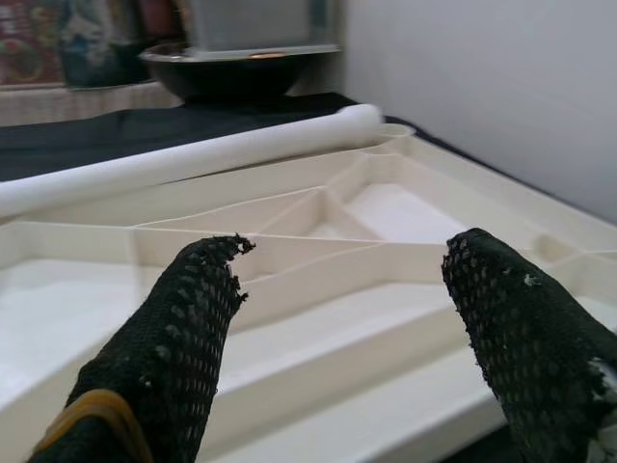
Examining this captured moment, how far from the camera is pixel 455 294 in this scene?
9.6 cm

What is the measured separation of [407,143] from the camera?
1.449 ft

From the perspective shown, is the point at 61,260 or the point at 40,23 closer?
the point at 61,260

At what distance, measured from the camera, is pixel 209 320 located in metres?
0.078

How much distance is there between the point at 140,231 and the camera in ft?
0.958

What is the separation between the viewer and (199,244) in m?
0.092

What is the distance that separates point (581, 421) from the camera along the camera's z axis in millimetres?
57

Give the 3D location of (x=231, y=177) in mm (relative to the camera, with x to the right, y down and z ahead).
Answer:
(-75, -50, 377)

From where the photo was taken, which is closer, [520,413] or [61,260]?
[520,413]

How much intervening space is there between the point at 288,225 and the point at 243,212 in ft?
0.137

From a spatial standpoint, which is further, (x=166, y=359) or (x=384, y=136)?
(x=384, y=136)

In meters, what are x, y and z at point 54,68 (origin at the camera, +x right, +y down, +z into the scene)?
(-0.604, -0.384, 0.923)

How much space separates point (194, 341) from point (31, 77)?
112.6 centimetres

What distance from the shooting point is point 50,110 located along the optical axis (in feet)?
3.029

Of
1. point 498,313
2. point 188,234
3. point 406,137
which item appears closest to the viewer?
point 498,313

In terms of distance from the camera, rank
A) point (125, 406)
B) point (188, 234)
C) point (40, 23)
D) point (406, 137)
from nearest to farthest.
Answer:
point (125, 406) < point (188, 234) < point (406, 137) < point (40, 23)

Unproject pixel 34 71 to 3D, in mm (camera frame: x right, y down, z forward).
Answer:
(-647, -372, 916)

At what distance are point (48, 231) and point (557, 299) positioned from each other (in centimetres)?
34.5

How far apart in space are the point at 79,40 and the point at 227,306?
3.520ft

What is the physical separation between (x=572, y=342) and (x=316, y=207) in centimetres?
29.8

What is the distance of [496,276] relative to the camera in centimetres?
7.9

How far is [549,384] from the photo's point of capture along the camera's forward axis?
0.063 metres
